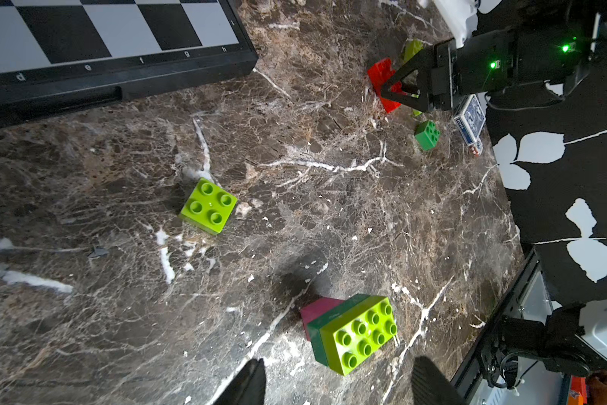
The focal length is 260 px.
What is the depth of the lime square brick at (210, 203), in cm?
20.1
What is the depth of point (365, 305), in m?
0.220
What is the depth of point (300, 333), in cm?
25.6
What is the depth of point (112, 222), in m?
0.182
